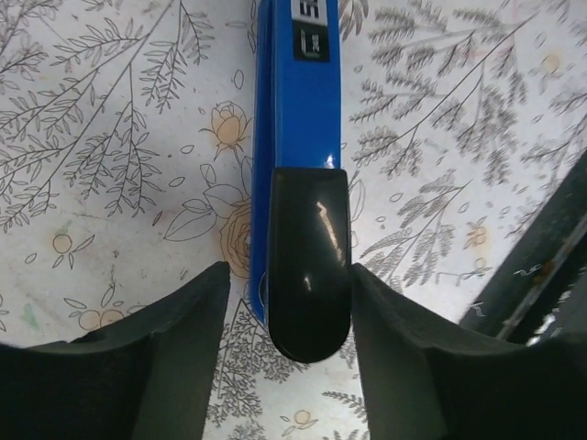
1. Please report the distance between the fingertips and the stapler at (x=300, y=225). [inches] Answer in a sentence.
Measured from the fingertips, the stapler at (x=300, y=225) is 1.6 in away.
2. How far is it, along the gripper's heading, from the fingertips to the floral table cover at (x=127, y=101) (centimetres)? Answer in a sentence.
Measured along the approach axis, the fingertips are short of the floral table cover at (x=127, y=101) by 6.2 cm.
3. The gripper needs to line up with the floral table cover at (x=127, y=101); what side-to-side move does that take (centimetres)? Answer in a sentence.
The lateral move that lines the hand up with the floral table cover at (x=127, y=101) is 7.1 cm to the left.
